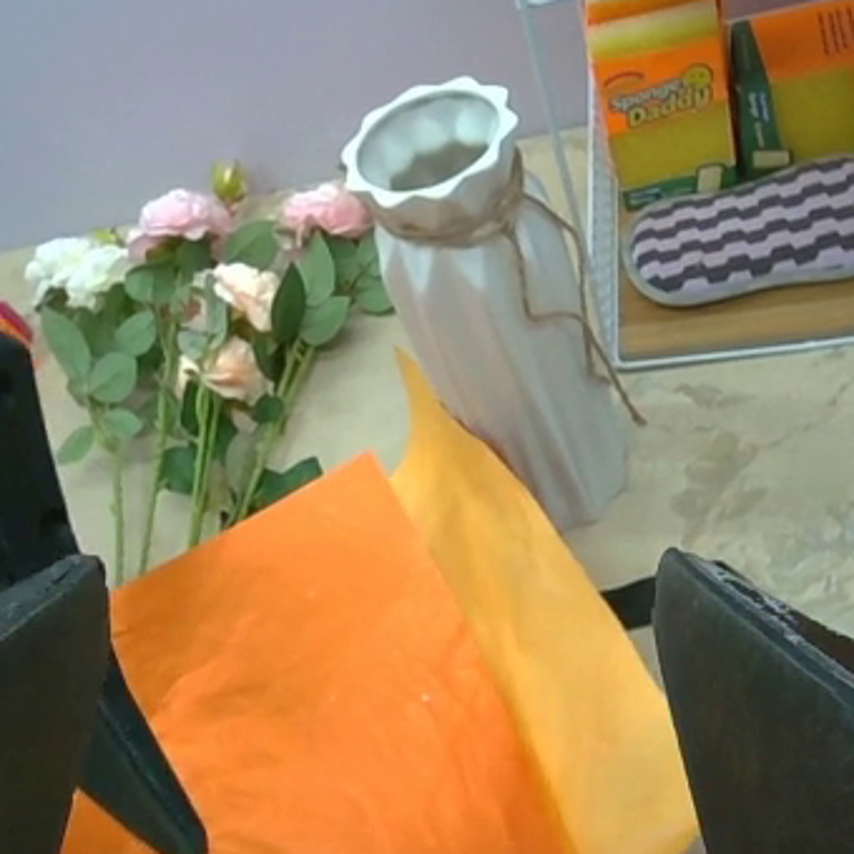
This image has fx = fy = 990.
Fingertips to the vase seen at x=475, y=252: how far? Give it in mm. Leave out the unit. 254
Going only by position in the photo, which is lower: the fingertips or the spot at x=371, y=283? the fingertips
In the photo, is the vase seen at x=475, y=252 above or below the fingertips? above
